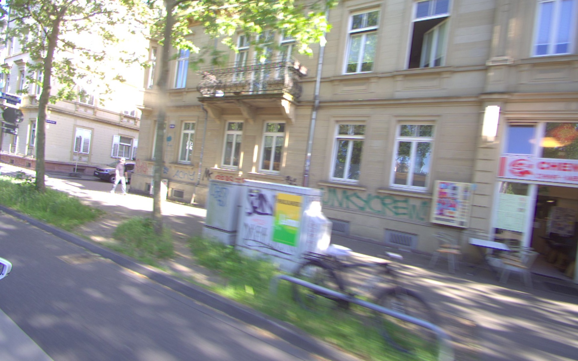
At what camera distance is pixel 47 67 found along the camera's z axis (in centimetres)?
906

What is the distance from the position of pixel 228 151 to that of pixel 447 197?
8.72 metres

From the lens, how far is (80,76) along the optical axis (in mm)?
11373

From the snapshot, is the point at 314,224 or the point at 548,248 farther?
the point at 548,248

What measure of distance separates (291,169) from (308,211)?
223 inches

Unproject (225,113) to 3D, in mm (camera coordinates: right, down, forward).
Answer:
(-2695, -2997, 12312)

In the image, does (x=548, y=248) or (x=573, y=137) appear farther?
(x=548, y=248)

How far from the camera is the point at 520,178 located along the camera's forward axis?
720 centimetres

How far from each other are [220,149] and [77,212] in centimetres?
587

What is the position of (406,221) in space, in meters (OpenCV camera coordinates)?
(3.34, 0.91, 8.53)

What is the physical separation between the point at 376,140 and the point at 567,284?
559 centimetres

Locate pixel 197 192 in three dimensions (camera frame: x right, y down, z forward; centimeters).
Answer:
(-403, 17, 1288)

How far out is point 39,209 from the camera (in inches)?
285

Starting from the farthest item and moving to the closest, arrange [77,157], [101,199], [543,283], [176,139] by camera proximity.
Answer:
[77,157] → [176,139] → [101,199] → [543,283]

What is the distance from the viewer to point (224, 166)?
494 inches

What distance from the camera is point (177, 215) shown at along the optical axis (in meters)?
10.1

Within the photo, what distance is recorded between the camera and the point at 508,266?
20.0 ft

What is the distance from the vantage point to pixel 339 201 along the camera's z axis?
9.63 meters

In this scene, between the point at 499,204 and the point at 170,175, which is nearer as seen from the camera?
the point at 499,204

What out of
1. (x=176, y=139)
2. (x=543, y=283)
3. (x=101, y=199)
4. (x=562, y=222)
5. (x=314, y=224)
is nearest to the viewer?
(x=314, y=224)

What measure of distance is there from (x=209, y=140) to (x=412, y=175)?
8.28 m

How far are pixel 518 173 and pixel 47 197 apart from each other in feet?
40.9

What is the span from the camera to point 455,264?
6840 mm
